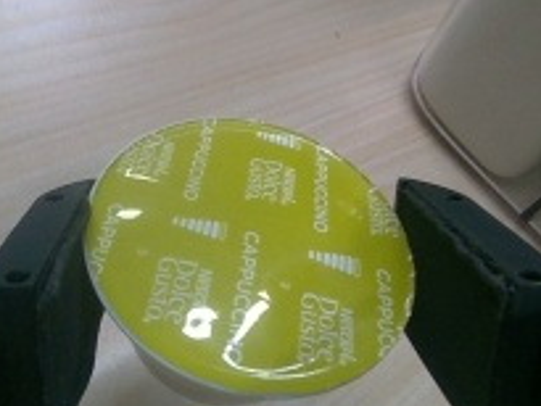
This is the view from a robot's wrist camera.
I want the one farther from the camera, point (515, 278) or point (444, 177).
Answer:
point (444, 177)
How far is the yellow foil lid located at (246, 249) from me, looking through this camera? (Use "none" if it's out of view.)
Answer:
8cm
